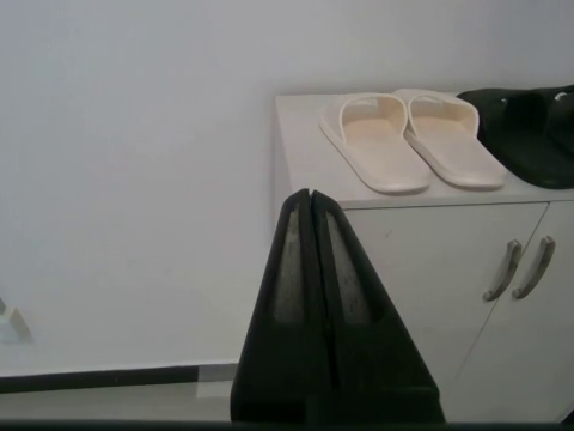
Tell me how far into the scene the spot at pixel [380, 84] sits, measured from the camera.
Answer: about 19.6 in
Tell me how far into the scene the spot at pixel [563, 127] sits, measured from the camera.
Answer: about 15.0 in
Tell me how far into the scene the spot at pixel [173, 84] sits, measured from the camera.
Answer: about 18.1 in
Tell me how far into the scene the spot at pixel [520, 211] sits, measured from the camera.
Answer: about 12.8 in
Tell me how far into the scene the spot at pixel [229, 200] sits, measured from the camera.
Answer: about 22.1 in
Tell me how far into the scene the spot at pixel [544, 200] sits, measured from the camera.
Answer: about 12.8 in
